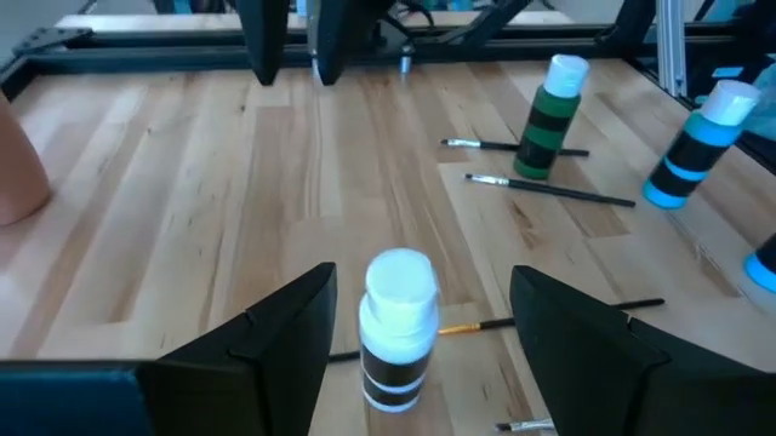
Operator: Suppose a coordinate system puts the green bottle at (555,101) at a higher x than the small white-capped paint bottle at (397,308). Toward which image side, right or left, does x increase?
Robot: right
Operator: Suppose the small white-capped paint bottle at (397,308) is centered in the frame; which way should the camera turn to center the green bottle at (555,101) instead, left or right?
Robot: right
